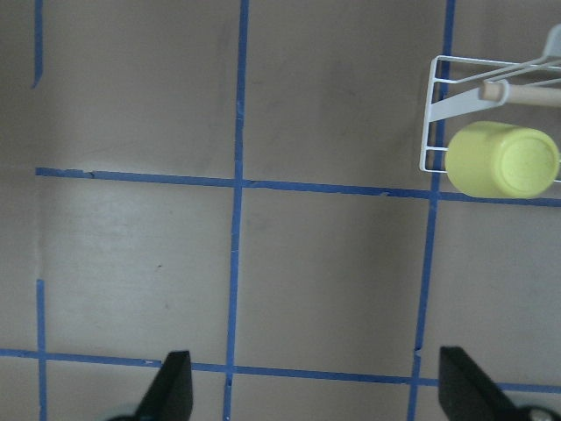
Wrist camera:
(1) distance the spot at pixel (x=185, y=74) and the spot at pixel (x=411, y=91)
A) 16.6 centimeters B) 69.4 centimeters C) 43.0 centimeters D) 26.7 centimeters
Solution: D
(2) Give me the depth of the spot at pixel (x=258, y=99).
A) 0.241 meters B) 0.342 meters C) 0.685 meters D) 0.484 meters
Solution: D
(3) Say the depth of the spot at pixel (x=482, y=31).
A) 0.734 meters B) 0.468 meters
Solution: B
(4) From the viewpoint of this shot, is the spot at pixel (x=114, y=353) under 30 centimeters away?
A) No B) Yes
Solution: A
